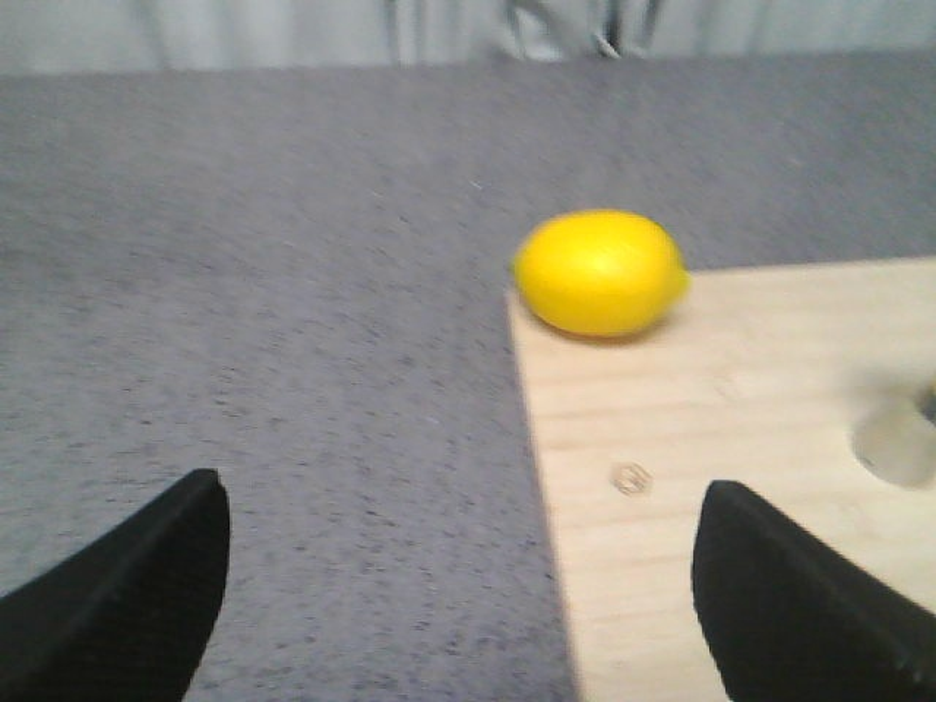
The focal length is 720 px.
Is the lemon seen at (600, 272) more than 60 centimeters distant from the gripper fingertips along a straight line? Return a boolean.
False

Answer left or right: which side of the hand is the wooden board seen at (761, 440) on in the photo?
Right

To put the wooden board seen at (761, 440) at the lemon seen at (600, 272), which way in the frame must it move? Answer with up or down.
Up

